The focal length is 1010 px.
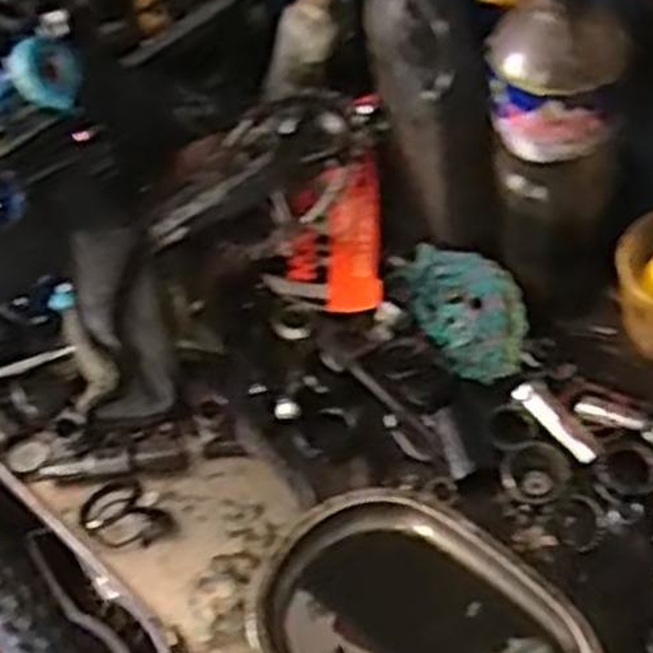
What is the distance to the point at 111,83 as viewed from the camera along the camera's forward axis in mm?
842

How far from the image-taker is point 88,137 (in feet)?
2.778

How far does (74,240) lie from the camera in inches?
28.43

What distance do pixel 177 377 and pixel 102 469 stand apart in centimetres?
8.1

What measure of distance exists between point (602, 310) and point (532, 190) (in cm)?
13.2

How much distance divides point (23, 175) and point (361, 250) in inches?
10.13

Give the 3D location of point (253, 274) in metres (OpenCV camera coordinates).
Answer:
(-0.051, -0.035, 0.760)

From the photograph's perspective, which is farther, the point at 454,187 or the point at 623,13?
the point at 454,187

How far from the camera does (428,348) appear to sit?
728 mm

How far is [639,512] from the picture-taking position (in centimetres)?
62.3

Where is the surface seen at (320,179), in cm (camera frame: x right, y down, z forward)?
(-0.2, -10.1, 75.3)

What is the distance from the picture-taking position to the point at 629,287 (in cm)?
65.3

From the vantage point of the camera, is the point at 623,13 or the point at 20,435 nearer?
the point at 623,13

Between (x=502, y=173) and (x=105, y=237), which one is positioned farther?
(x=105, y=237)

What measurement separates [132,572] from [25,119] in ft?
1.066

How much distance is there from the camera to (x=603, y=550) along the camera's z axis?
62.4 centimetres

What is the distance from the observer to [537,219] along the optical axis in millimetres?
682

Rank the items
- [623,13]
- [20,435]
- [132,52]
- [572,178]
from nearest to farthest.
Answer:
[623,13]
[572,178]
[20,435]
[132,52]

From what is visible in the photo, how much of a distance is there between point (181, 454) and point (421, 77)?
29.4cm

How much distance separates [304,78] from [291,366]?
0.238 meters

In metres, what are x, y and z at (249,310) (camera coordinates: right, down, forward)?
(-0.054, -0.009, 0.759)

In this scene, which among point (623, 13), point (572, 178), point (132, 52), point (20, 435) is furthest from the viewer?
point (132, 52)

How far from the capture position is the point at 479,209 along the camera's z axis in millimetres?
707
